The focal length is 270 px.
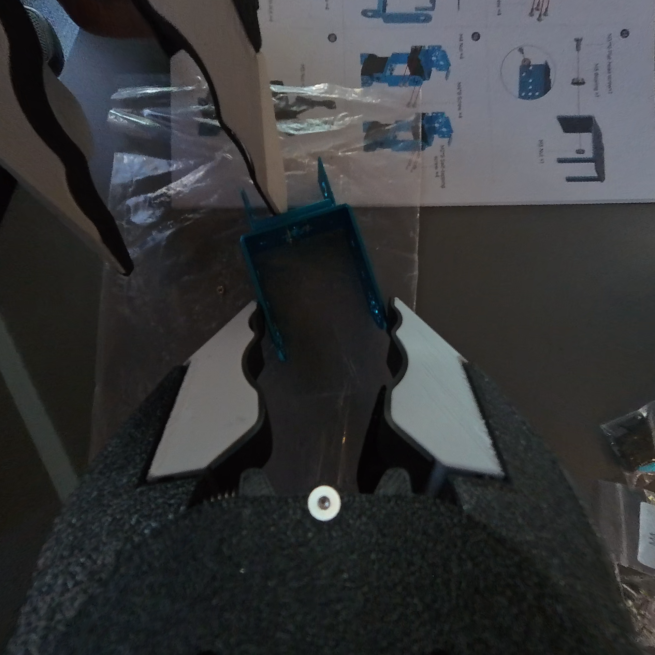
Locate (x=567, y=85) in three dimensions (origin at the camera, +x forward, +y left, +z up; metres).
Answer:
(0.165, -0.144, 0.146)

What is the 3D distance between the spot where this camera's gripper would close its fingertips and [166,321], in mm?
90

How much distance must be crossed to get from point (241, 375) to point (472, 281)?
141 millimetres

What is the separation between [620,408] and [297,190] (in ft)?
0.739

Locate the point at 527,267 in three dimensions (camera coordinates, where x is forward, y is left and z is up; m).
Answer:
(0.162, -0.118, 0.035)

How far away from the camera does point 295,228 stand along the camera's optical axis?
0.141 m

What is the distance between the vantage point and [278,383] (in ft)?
0.510

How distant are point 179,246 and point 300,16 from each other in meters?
0.153

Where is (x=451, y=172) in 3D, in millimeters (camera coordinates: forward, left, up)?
(162, -73, 92)

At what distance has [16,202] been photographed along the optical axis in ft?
0.508

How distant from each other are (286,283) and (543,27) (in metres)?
0.218

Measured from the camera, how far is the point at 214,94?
102 millimetres

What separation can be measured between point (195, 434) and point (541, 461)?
0.267 ft

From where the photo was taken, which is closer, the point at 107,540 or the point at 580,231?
the point at 107,540

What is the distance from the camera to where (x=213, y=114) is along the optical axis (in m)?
0.159

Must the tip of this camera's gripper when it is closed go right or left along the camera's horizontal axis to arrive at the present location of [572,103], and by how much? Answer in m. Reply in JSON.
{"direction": "right", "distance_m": 0.148}

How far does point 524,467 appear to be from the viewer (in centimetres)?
6.1

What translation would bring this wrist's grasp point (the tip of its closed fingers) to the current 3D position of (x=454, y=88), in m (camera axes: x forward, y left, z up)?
(0.012, -0.077, 0.127)

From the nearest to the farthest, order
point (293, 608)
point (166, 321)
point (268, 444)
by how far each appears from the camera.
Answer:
point (293, 608), point (268, 444), point (166, 321)

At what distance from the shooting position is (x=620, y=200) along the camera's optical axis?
0.164 meters

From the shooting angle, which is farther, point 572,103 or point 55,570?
point 572,103

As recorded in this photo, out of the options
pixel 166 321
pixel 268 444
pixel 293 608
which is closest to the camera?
pixel 293 608

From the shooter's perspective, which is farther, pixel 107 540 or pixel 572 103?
pixel 572 103

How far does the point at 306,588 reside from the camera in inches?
1.64

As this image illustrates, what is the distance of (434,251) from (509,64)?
0.122 meters

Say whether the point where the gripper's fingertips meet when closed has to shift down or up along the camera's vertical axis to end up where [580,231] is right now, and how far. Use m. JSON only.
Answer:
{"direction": "up", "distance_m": 0.042}

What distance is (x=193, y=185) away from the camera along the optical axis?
15.8 cm
